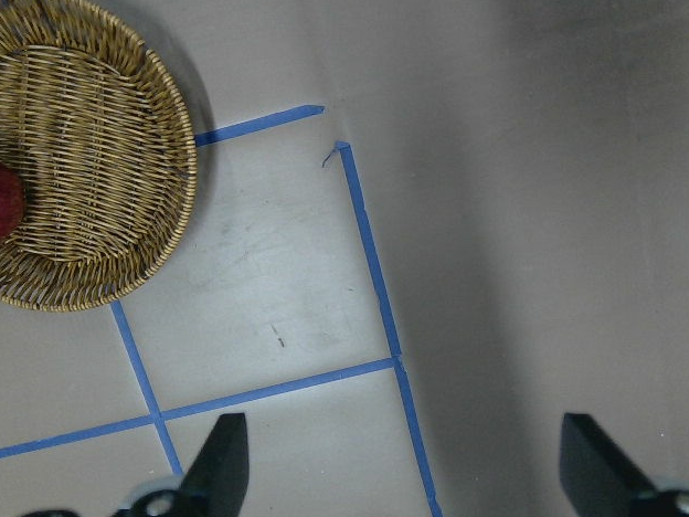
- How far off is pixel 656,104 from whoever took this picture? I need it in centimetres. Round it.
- The camera is 41 centimetres from pixel 656,104.
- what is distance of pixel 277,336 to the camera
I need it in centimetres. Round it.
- Depth: 47 centimetres.
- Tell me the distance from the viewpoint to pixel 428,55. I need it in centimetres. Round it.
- It's 41 centimetres away.
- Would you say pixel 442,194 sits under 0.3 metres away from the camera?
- no
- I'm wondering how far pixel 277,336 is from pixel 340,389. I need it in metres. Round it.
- 0.08 metres
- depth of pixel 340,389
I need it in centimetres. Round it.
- Maybe 48 centimetres.
